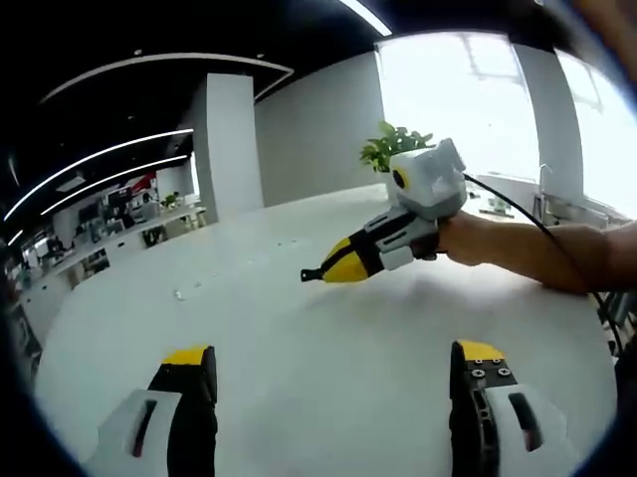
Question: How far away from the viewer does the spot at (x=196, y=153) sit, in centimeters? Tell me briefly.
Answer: From where the picture was taken, the spot at (x=196, y=153) is about 218.7cm away.

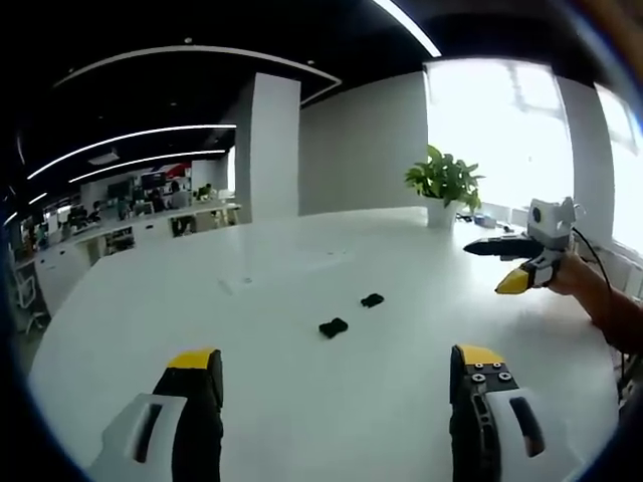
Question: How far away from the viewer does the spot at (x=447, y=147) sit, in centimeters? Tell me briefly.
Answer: From where the picture was taken, the spot at (x=447, y=147) is about 198.2cm away.

